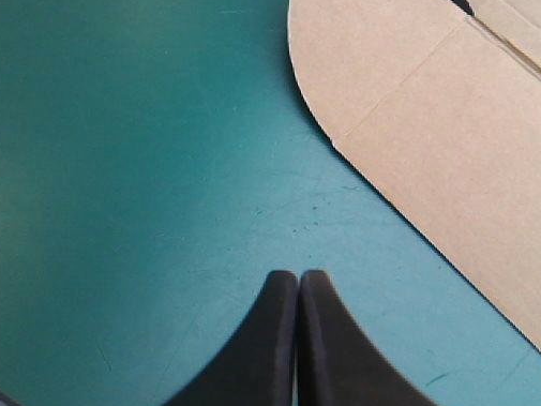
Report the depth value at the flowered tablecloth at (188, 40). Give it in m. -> Not in the image.
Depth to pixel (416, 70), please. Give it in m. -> 0.281 m.
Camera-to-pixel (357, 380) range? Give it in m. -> 0.078 m.
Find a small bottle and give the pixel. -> Not in view.
